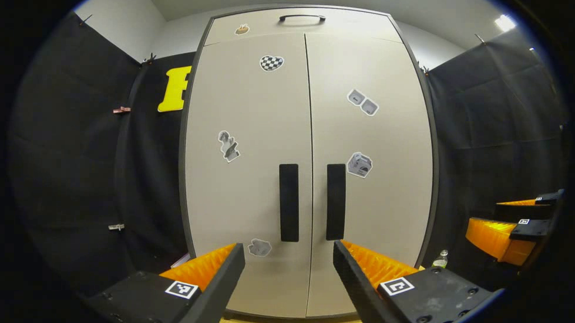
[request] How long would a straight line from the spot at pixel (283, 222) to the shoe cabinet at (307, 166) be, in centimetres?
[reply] 12.0
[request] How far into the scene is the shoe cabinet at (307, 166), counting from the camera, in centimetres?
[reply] 31.5
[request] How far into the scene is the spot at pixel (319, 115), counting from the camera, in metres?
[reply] 0.314
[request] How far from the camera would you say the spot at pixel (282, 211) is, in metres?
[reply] 0.317
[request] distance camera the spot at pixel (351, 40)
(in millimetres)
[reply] 318
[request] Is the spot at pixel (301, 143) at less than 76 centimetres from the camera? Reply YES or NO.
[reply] YES
